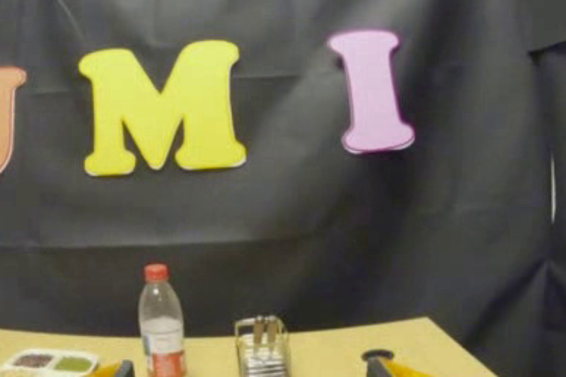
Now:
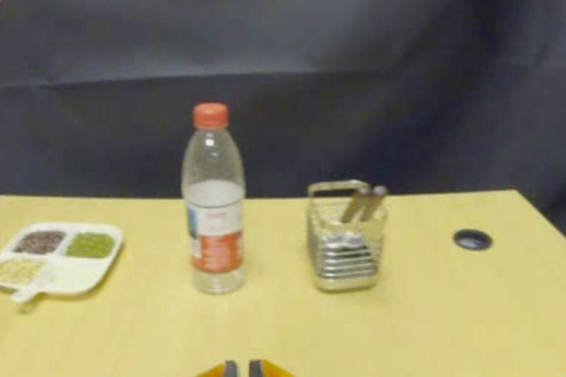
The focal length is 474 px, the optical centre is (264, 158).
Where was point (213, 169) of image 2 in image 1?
[159, 309]
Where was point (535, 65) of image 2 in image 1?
[443, 211]
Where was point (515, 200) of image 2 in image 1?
[425, 325]
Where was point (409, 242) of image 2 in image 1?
[324, 361]
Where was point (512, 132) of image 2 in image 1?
[430, 272]
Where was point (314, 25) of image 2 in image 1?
[249, 201]
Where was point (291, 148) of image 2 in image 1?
[234, 299]
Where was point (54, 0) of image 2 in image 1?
[43, 179]
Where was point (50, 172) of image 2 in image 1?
[40, 315]
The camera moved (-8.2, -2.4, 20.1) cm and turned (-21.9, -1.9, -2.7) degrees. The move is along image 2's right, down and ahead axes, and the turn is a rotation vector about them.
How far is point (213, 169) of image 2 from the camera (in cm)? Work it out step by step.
Same point in image 1: (159, 309)
Lens distortion: too large to triangulate
Estimated depth ≈ 46.3 cm
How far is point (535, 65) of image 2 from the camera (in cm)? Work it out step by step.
Same point in image 1: (443, 211)
Lens distortion: too large to triangulate
Estimated depth ≈ 79.9 cm
